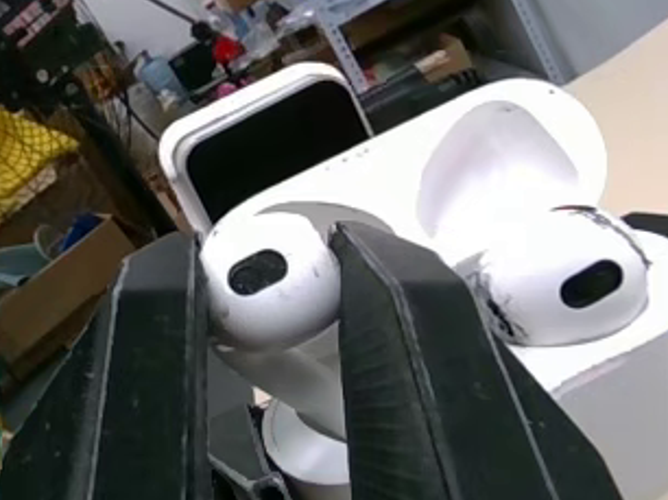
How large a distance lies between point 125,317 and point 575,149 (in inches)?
2.74

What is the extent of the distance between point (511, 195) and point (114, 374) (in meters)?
0.076

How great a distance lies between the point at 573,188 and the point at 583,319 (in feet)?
0.059

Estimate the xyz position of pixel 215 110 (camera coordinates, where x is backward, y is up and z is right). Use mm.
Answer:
(-203, 34, -29)

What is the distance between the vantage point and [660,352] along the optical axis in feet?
0.375

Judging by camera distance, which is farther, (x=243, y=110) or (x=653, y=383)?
(x=243, y=110)

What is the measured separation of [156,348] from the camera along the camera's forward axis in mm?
72

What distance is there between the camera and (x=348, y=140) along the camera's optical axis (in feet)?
0.677

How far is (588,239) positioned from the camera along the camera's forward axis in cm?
11.4

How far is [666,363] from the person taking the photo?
116 mm

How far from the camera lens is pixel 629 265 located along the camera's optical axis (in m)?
0.114

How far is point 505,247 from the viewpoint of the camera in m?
0.118

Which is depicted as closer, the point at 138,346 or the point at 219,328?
the point at 138,346

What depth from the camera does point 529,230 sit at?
0.119m

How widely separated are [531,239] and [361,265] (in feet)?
0.116

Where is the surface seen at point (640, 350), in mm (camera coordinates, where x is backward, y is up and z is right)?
(-112, -12, 37)

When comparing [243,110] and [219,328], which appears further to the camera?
[243,110]

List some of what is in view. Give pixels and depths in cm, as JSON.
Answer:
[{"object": "earbud", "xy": [271, 284], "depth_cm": 9.6}]
